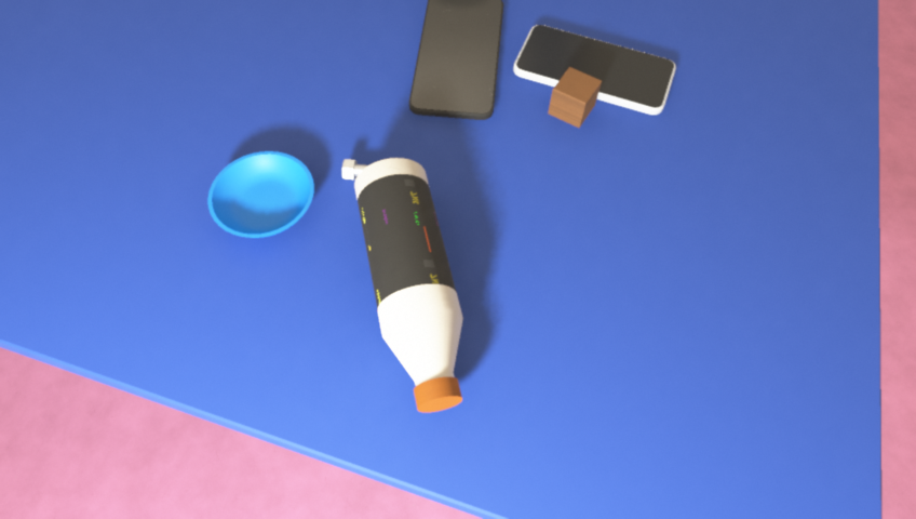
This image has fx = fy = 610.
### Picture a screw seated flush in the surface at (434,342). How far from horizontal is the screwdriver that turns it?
63 degrees.

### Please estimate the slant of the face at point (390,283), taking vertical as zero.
55 degrees.

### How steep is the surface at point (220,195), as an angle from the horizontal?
52 degrees.

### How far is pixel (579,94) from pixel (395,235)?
21.5 centimetres.

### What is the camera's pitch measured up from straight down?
29 degrees.

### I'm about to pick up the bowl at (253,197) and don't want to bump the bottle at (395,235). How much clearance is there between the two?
3.5 centimetres.

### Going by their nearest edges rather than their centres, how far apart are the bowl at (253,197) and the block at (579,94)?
21.7 centimetres.

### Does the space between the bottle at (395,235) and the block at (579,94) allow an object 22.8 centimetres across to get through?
No.

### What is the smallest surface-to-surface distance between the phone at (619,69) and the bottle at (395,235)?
16.0 centimetres.

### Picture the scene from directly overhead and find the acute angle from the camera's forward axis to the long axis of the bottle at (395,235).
14 degrees.

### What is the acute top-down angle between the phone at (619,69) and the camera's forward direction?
69 degrees.

